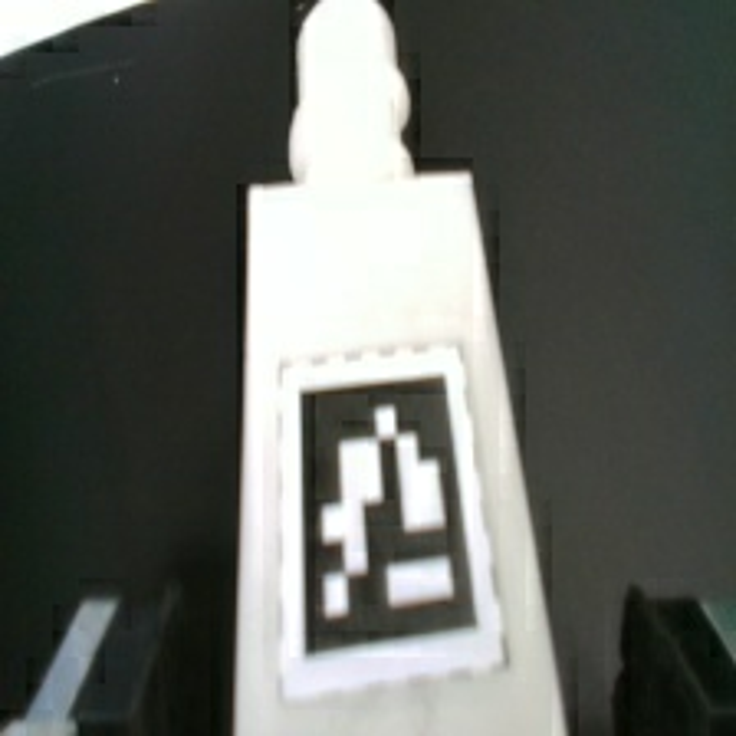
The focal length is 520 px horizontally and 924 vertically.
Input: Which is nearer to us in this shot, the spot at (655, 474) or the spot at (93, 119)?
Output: the spot at (655, 474)
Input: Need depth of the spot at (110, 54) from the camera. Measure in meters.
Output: about 0.140 m
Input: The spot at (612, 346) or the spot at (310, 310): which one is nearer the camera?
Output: the spot at (310, 310)
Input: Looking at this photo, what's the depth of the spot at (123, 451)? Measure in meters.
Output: about 0.102 m
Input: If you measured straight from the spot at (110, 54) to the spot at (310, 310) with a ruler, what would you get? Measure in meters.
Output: about 0.100 m
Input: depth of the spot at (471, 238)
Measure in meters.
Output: about 0.078 m
